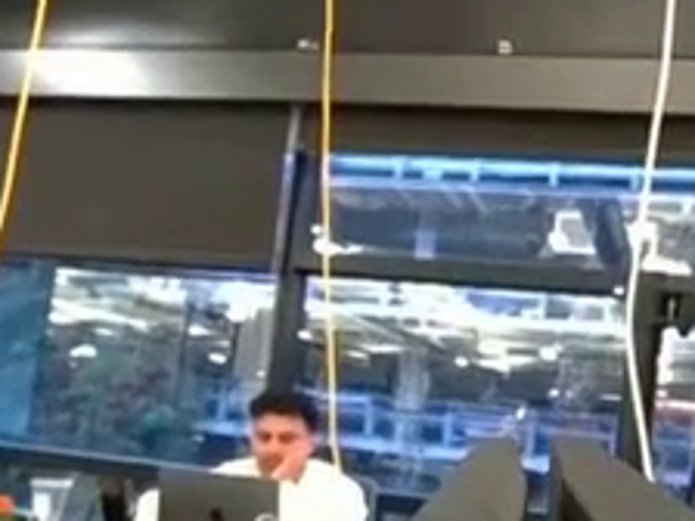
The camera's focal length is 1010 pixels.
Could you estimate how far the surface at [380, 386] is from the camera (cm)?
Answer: The range from the camera to the surface at [380, 386] is 331.5 cm.
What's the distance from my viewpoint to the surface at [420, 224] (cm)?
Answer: The surface at [420, 224] lies at roughly 331.5 cm from the camera.
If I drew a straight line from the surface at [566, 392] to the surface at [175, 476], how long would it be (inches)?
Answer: Between the surface at [566, 392] and the surface at [175, 476], the distance is 50.8 in.
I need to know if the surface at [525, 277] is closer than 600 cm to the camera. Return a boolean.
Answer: true
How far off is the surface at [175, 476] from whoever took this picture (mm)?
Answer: The range from the camera to the surface at [175, 476] is 2503 mm.
